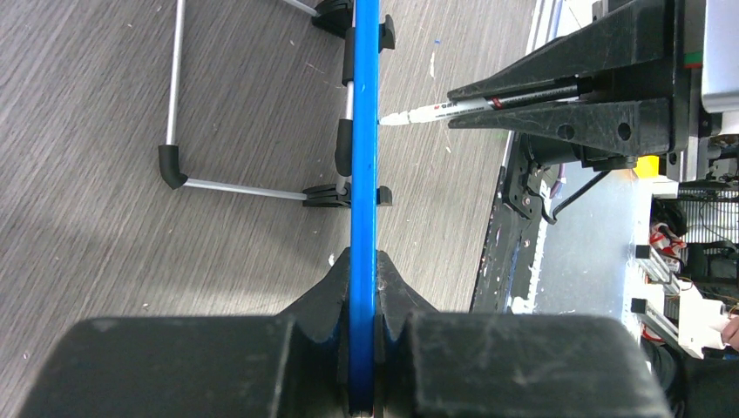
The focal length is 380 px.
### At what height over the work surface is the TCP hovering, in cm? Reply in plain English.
The drop is 13.4 cm.

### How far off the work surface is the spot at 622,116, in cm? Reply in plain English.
It's 20.2 cm up.

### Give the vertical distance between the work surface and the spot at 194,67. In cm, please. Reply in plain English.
It's 0.0 cm up.

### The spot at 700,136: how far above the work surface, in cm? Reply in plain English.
It's 22.2 cm up.

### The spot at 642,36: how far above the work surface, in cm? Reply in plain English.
Its height is 21.3 cm.

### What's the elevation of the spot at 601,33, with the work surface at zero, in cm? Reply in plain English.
It's 19.9 cm up.

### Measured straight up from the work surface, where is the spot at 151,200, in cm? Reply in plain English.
It's 0.0 cm up.

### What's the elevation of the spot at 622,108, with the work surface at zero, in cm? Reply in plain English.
Its height is 20.3 cm.

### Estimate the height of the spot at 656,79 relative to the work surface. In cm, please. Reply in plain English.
It's 21.3 cm up.

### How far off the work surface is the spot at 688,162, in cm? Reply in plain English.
Its height is 21.8 cm.

